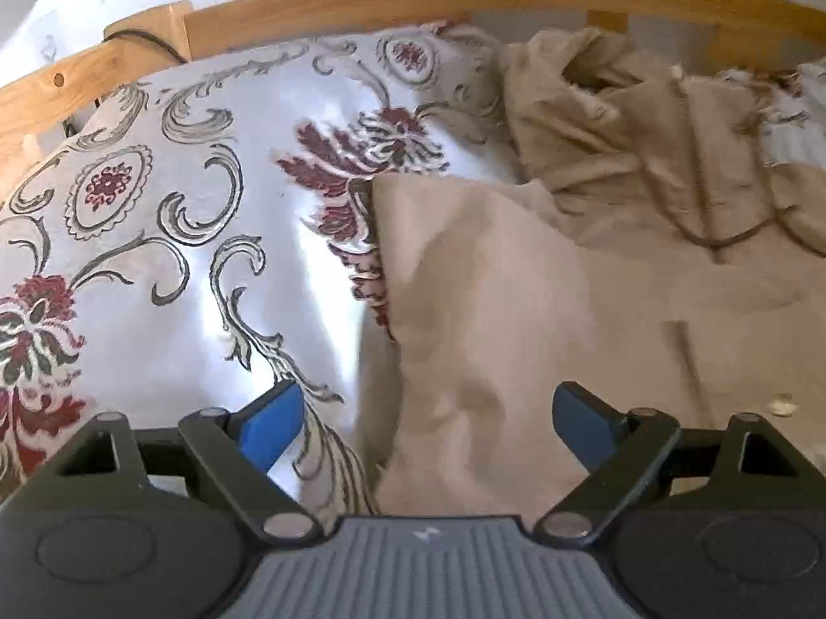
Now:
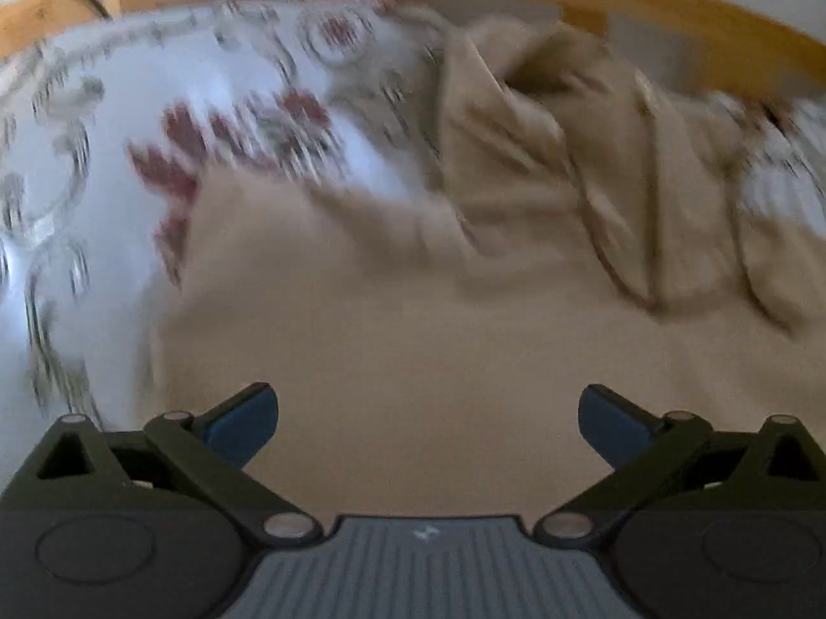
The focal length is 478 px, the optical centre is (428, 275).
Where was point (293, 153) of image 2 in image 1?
[405, 158]
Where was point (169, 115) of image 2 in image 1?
[300, 132]
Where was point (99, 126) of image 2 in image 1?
[242, 143]
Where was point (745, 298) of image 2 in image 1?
[782, 232]
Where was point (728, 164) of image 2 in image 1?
[749, 125]
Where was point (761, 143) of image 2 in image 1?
[772, 105]
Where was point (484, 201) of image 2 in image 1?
[567, 179]
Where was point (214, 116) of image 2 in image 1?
[335, 131]
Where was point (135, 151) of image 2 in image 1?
[284, 162]
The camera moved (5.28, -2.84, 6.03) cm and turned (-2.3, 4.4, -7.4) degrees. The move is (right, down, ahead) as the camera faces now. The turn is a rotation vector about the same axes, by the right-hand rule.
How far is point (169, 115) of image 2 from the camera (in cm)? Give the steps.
Match in image 1: (300, 132)
Lens distortion: too large to triangulate
Estimated depth: about 23.3 cm
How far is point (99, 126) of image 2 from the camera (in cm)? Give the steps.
Match in image 1: (242, 143)
Lens distortion: too large to triangulate
Estimated depth: about 20.6 cm
